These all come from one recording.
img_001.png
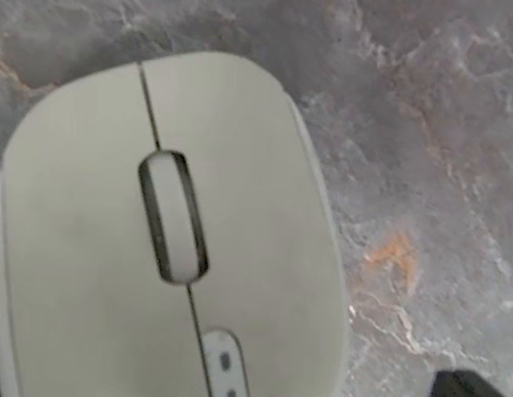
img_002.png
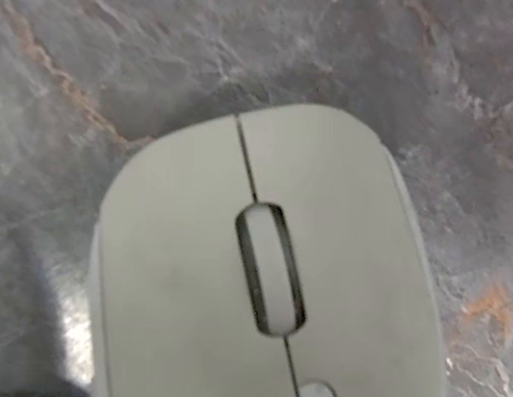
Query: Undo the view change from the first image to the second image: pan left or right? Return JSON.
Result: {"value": "right"}
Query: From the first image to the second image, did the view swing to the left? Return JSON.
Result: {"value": "yes"}
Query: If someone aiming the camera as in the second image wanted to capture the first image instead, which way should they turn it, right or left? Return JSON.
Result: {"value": "right"}
